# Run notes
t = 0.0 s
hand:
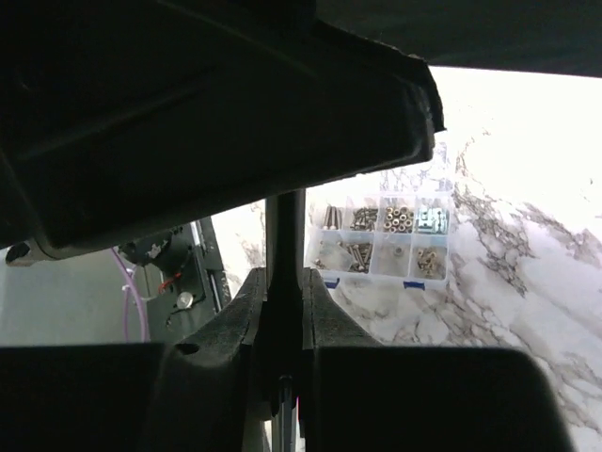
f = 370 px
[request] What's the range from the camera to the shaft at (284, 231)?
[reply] 0.101m
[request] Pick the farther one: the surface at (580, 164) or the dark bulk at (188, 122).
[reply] the surface at (580, 164)
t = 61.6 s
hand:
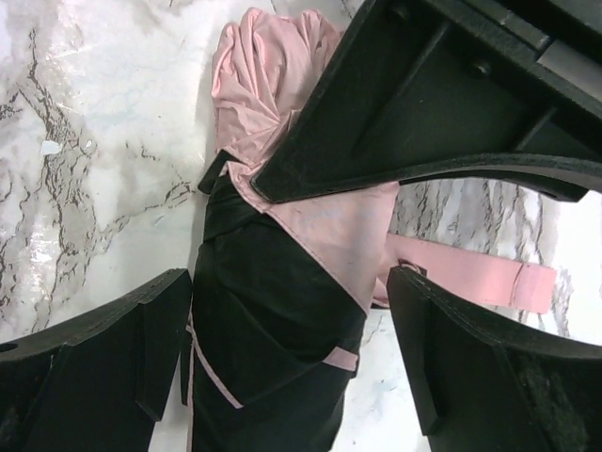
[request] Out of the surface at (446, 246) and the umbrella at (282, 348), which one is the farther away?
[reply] the surface at (446, 246)
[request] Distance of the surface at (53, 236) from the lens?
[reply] 0.146m
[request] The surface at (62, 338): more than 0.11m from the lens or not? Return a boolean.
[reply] false
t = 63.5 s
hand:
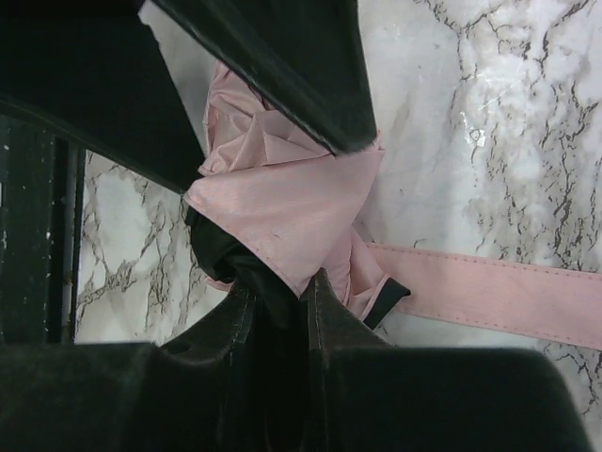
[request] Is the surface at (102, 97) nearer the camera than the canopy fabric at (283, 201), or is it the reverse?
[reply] the canopy fabric at (283, 201)
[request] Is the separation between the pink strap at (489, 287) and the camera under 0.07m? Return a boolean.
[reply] false
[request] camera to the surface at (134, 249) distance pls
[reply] 0.214m
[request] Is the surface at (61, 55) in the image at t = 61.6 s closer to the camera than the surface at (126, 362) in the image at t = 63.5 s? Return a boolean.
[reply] false
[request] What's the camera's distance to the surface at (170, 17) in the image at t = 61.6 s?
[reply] 0.155m
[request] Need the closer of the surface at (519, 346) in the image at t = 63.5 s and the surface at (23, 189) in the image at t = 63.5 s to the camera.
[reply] the surface at (519, 346) in the image at t = 63.5 s
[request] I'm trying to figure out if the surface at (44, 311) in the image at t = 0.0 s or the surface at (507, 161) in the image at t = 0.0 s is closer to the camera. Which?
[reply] the surface at (507, 161) in the image at t = 0.0 s
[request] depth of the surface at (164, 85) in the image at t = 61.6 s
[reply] 0.156m
